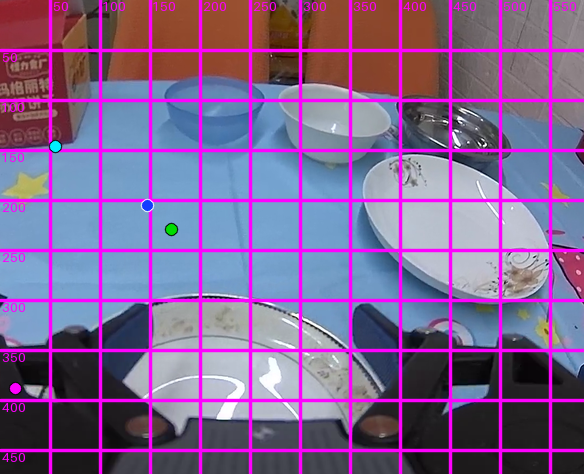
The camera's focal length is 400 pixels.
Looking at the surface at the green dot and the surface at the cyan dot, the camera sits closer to the surface at the green dot.
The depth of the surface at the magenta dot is 0.062 metres.
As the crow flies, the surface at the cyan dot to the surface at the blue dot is 0.142 metres.
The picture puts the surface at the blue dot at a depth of 0.305 metres.
